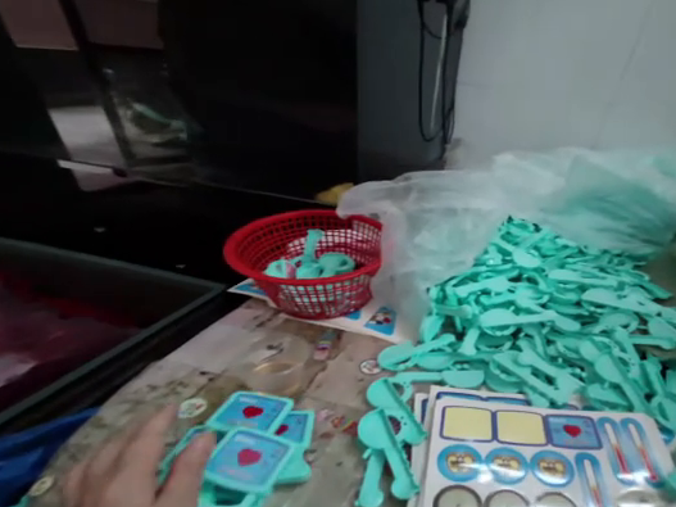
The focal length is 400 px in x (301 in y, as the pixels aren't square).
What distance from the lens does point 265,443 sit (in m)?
0.35

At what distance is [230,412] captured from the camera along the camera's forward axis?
15.64 inches

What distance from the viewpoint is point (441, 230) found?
1.453 ft

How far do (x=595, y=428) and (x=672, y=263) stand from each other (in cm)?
36.7

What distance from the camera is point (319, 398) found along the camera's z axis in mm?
425

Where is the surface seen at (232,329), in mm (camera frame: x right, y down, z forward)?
(-116, 122, 544)

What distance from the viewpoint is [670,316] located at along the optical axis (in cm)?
41.3

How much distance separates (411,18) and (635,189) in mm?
579

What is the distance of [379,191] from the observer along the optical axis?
0.49 m

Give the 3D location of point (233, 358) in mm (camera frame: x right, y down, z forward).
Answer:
(-105, 153, 493)

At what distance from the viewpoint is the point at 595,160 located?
1.677ft

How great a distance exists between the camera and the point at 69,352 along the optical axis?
0.88m

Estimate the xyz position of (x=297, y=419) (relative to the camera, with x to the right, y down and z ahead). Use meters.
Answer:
(-0.032, 0.201, 0.391)

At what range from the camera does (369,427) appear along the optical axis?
0.37m

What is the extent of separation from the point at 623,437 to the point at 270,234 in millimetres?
497
